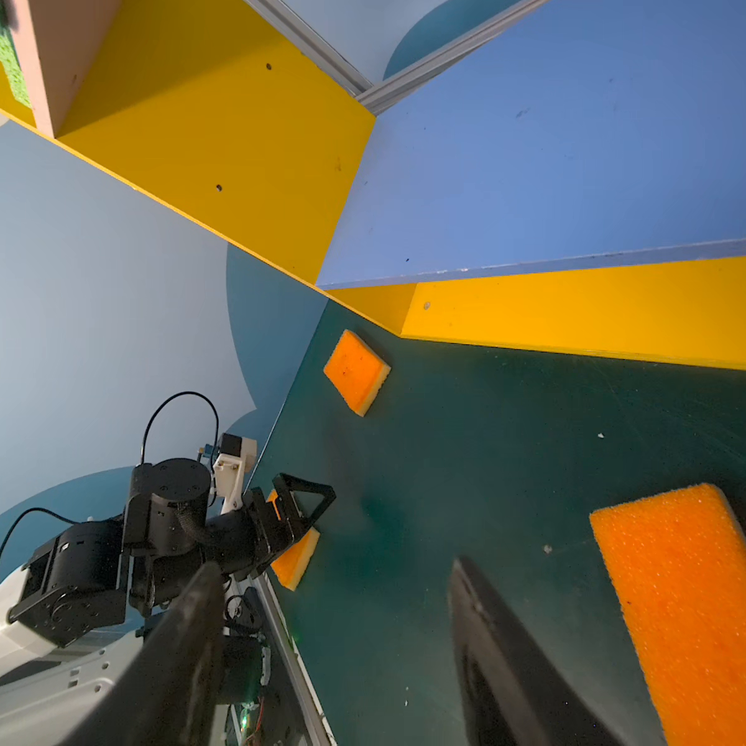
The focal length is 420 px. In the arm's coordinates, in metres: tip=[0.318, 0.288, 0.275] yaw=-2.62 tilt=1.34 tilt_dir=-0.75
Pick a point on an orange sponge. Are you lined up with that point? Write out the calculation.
Orange sponge: pixel (736, 690)
Going straight down, the gripper lands at: (707, 660)
Error right in the picture ≈ 0.006 m
Error up in the picture ≈ -0.012 m
Picture right, in the arm's axes = (cos(yaw), sin(yaw)) = (cos(-2.62), sin(-2.62)) = (-0.867, -0.498)
Picture up, in the arm's axes = (-sin(yaw), cos(yaw)) = (0.498, -0.867)
Move = error right × picture right + error up × picture up = 0.006 × (-0.867, -0.498) + (-0.012) × (0.498, -0.867) = (-0.011, 0.007) m
Goal = tip + move = (0.318, 0.288) + (-0.011, 0.007) = (0.307, 0.295) m
Length of the move = √((-0.011)² + 0.007²) = 0.013 m
Lined up (within 0.02 m)? 0.013 < 0.02, so yes
